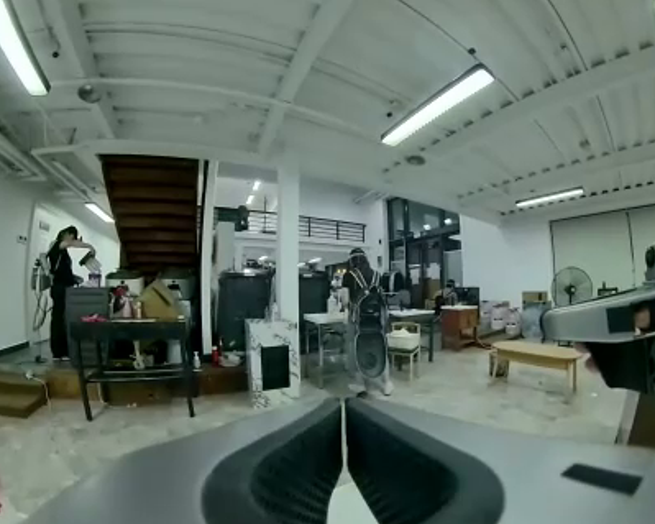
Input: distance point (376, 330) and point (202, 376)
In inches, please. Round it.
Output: About 71 in
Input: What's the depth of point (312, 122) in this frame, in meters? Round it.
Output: About 2.46 m
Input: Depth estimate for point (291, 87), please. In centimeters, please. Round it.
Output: About 176 cm
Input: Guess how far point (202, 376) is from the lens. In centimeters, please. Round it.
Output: About 220 cm
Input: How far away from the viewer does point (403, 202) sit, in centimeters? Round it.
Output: About 609 cm
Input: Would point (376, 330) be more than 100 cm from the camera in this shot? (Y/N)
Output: Y
